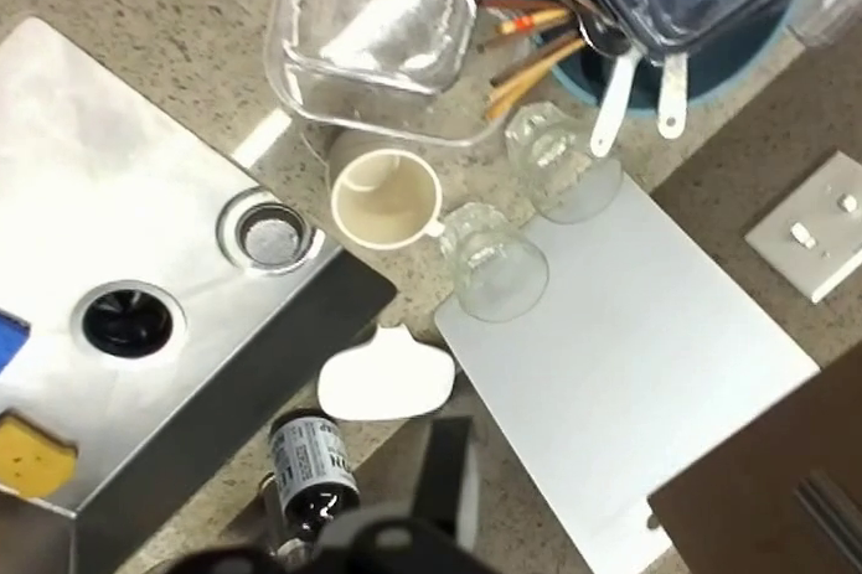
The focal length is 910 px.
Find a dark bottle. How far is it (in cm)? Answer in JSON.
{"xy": [318, 487], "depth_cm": 85.9}
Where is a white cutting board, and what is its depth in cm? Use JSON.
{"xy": [620, 379], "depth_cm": 78.4}
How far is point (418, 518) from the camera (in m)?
0.121
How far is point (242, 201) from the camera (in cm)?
95.6
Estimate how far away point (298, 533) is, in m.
0.871
